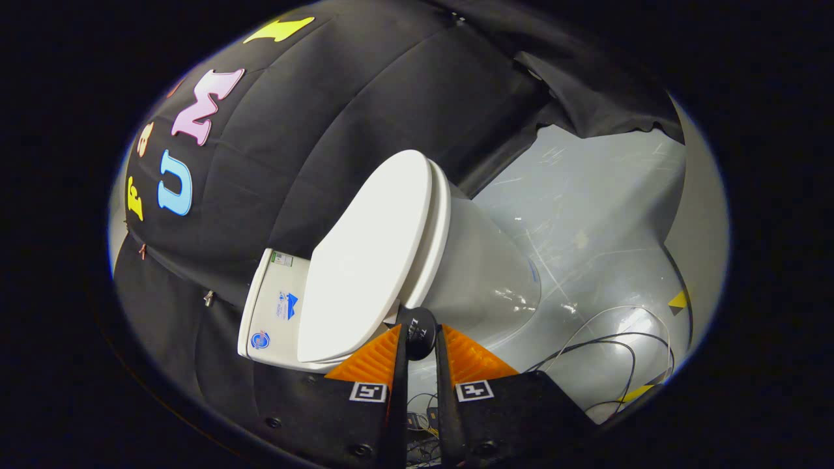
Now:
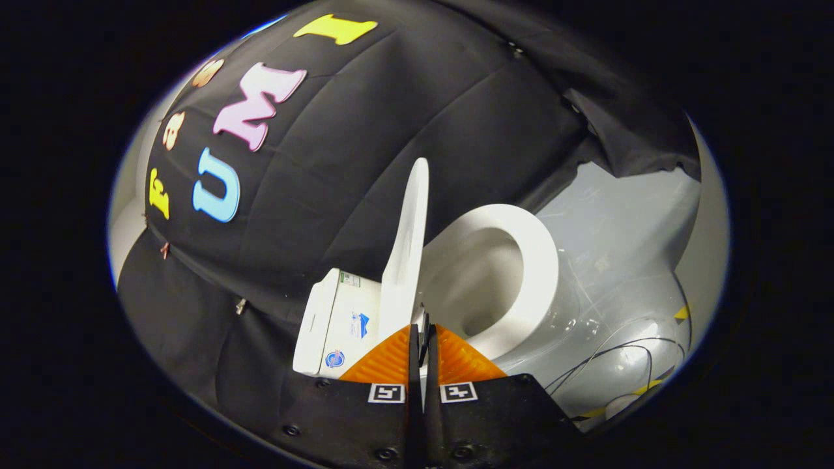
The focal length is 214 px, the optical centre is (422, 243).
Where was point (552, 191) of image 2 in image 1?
[509, 156]
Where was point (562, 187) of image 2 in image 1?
[520, 152]
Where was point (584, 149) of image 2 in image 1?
[545, 113]
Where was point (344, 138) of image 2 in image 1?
[275, 120]
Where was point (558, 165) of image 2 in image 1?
[514, 130]
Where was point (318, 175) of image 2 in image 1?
[255, 159]
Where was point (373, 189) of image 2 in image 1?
[305, 166]
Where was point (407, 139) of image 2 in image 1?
[336, 112]
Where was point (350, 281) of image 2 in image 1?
[281, 260]
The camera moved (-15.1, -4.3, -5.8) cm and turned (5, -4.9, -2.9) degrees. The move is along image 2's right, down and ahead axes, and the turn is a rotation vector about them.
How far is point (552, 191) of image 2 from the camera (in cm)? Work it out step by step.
Same point in image 1: (509, 156)
Lens distortion: too large to triangulate
Depth by eye ≈ 77.5 cm
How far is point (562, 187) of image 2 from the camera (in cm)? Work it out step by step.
Same point in image 1: (520, 152)
Lens distortion: too large to triangulate
Depth by eye ≈ 78.1 cm
